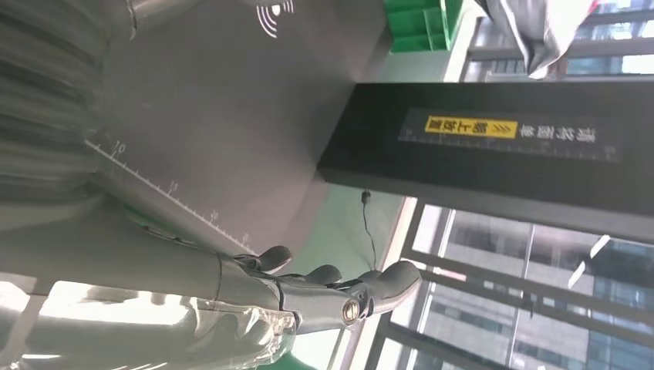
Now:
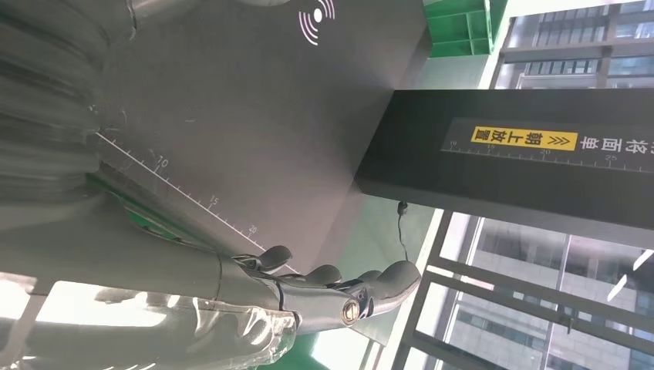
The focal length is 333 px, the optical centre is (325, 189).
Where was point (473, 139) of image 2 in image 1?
[427, 128]
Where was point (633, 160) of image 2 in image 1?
[563, 147]
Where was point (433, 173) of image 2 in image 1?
[390, 161]
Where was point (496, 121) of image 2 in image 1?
[448, 111]
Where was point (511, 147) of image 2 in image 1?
[460, 136]
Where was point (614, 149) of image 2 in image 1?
[547, 136]
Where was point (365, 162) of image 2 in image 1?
[328, 152]
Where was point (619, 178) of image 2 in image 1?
[551, 162]
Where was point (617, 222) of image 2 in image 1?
[549, 201]
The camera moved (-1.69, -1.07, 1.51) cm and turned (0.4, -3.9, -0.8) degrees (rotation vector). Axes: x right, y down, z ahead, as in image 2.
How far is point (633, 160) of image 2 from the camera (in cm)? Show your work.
Same point in image 1: (563, 147)
Lens distortion: small
With the camera's turn undone = (563, 147) rotated by (-0.4, 3.9, 0.8) degrees = (599, 151)
Parallax in x = 599 - 633 = -34 px
Pixels from centre = 599 - 325 = 274 px
Depth = (focal length * move right - pixels from centre * move ahead) / parallax = (333 * (-1.69) - 274 * 1.51) / (-34) = (-562.77 - 413.74) / (-34) = -976.51 / (-34) = 28.7 cm
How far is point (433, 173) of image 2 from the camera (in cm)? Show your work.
Same point in image 1: (390, 161)
Lens distortion: small
With the camera's turn undone = (390, 161) rotated by (-0.4, 3.9, 0.8) degrees = (414, 164)
Parallax in x = 414 - 433 = -19 px
Pixels from centre = 414 - 325 = 89 px
Depth = (focal length * move right - pixels from centre * move ahead) / parallax = (333 * (-1.69) - 89 * 1.51) / (-19) = (-562.77 - 134.39) / (-19) = -697.16 / (-19) = 36.7 cm
